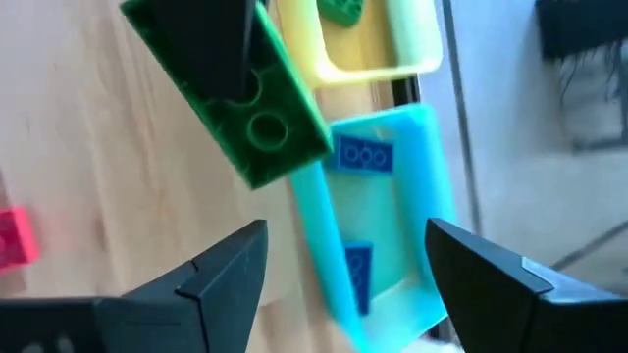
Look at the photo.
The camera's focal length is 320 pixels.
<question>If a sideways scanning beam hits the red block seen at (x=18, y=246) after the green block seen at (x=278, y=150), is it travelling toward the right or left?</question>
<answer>left</answer>
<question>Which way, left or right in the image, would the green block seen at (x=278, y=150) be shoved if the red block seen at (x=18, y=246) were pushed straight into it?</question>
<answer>right</answer>
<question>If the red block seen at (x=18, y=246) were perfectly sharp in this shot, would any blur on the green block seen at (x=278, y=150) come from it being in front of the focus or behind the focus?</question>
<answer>in front of the focus</answer>
